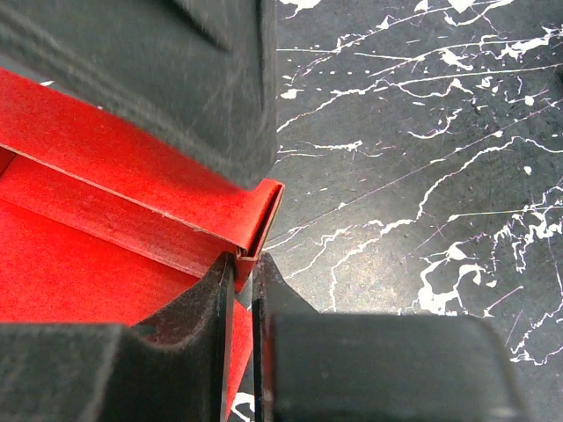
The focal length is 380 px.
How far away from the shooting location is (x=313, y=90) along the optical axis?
21.9 cm

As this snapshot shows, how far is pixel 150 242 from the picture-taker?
0.17m

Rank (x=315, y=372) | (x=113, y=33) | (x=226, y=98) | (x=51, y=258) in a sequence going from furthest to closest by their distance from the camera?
(x=51, y=258)
(x=226, y=98)
(x=113, y=33)
(x=315, y=372)

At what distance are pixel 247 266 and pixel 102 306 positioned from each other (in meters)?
0.08

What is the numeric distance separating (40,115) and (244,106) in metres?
0.06

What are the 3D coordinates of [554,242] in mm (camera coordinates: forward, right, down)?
(219, 153, 18)

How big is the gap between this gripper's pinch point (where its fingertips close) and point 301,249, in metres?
0.05

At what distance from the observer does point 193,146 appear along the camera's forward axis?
3.25 inches

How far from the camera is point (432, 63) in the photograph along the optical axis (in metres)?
0.24

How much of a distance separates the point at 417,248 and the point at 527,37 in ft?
0.57

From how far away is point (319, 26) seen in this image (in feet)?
0.76

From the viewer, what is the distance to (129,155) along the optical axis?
0.10 meters

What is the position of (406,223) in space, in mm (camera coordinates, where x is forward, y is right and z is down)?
(205, 66, 7)

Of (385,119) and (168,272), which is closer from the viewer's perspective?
(168,272)

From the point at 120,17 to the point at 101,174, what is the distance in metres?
0.05

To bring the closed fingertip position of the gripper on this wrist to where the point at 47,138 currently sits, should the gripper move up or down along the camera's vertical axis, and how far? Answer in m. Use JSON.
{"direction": "up", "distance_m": 0.038}

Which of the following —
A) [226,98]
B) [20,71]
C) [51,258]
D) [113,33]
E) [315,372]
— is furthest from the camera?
[20,71]

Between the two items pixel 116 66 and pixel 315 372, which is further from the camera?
pixel 116 66

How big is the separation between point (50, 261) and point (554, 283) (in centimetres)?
25.5

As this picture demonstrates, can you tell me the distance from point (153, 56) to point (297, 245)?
136 mm

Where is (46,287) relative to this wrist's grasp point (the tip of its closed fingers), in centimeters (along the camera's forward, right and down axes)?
(1.0, -8.7, 1.4)

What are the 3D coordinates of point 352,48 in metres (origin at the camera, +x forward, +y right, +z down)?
(0.232, 0.042, -0.098)

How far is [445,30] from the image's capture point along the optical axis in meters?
0.25

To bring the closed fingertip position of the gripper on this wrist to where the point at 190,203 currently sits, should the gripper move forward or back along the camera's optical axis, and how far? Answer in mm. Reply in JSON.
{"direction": "back", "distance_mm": 49}

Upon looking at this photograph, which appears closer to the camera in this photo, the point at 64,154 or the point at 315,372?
the point at 315,372

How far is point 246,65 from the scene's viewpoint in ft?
0.27

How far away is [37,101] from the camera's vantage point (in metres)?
0.10
